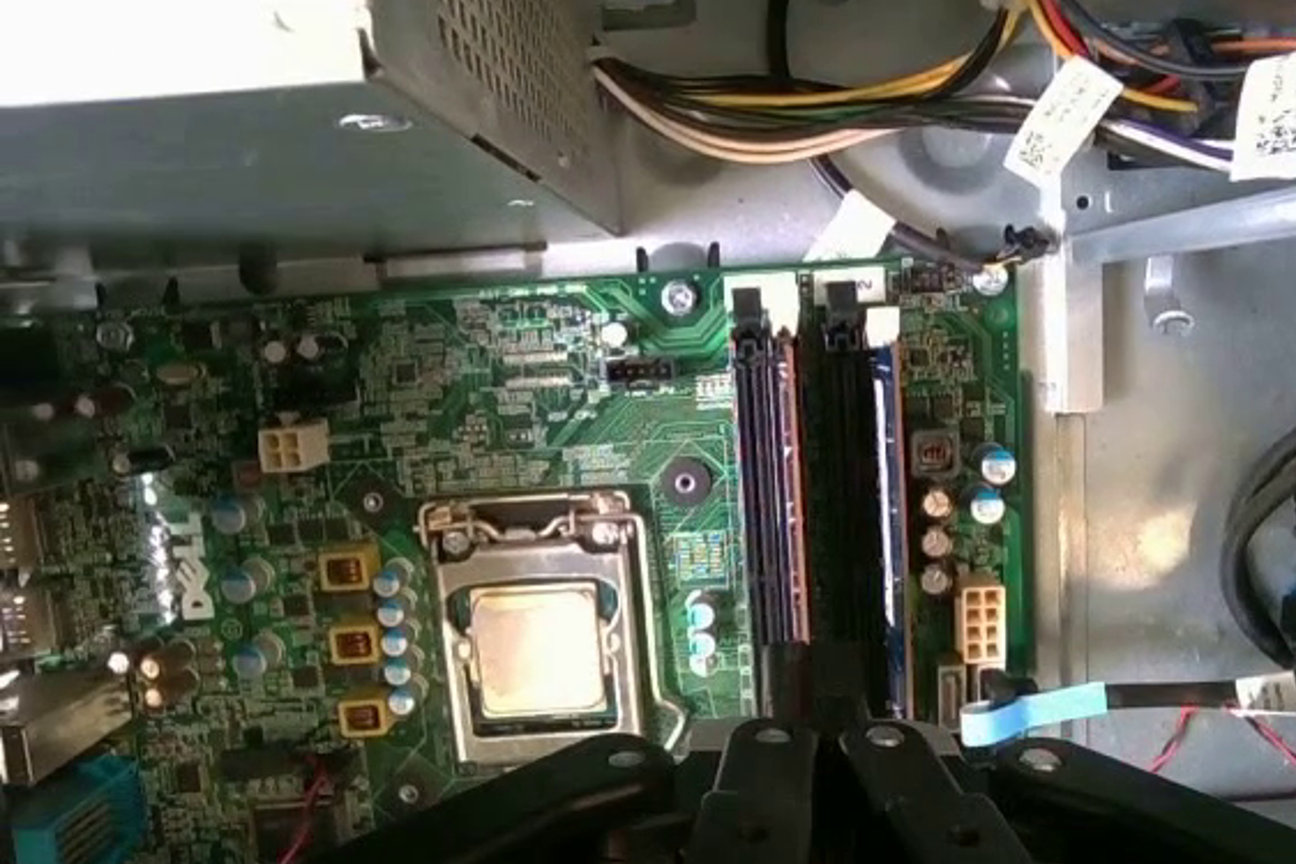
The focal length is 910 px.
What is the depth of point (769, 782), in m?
0.106
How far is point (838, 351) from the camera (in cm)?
20.0
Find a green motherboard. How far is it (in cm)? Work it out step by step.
Pixel: (386, 544)
Endpoints: (62, 622), (1027, 550)
Apparent size = sqrt((1027 - 62)^2 + (622 - 550)^2) = 968 px
Real size ≈ 23.7 cm
Distance = focal length * real size / apparent size = 910 * 23.7 / 968 = 22.3 cm
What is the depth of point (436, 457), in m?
0.216
